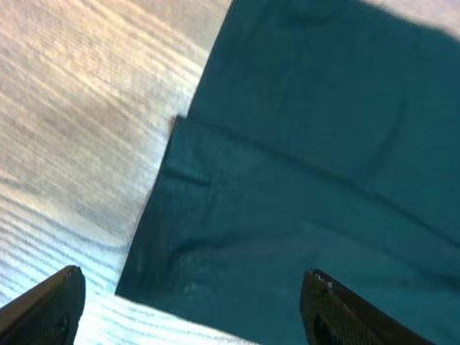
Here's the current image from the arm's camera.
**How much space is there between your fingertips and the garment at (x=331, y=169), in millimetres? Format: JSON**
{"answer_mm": 206}

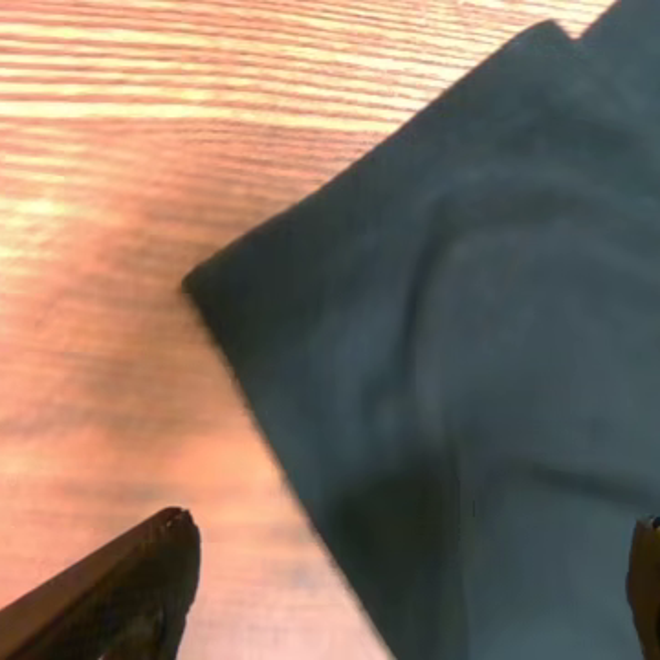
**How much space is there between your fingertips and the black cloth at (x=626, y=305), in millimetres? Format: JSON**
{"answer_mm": 107}

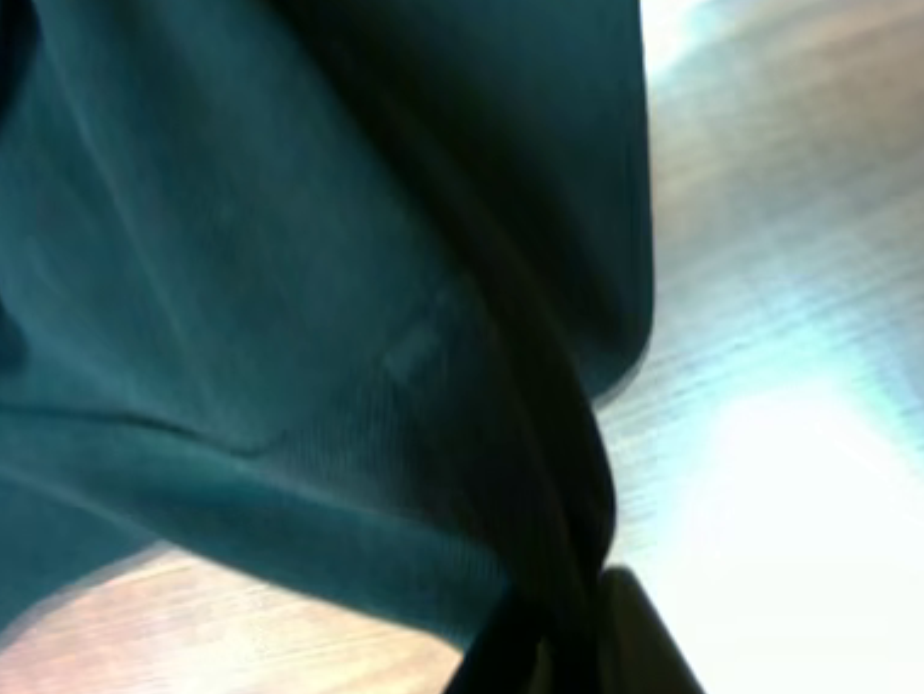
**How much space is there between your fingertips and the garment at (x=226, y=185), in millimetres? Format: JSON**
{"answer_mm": 93}

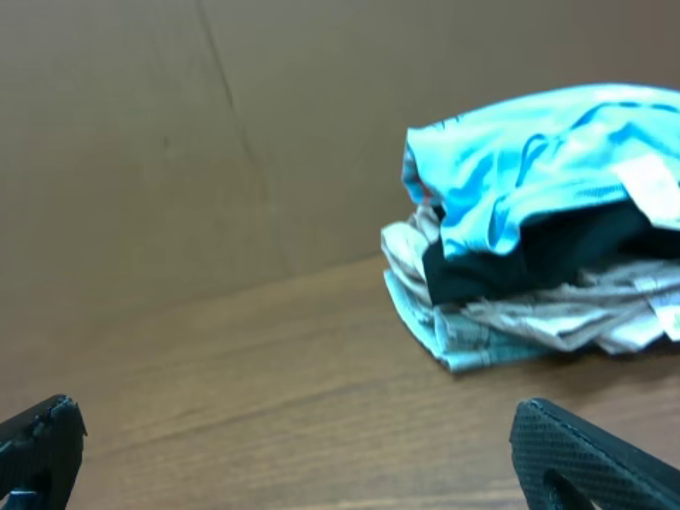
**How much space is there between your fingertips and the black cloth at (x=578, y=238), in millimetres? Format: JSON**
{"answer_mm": 282}

